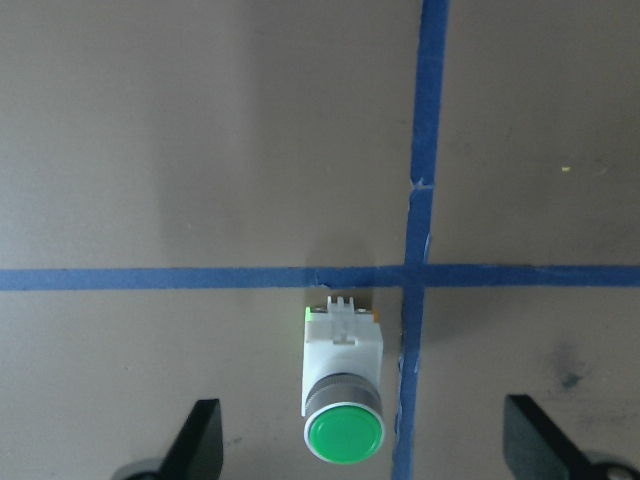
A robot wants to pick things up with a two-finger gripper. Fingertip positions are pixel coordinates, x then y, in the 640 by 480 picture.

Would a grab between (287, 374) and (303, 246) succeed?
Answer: No

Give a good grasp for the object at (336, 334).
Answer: [[273, 369], [408, 370]]

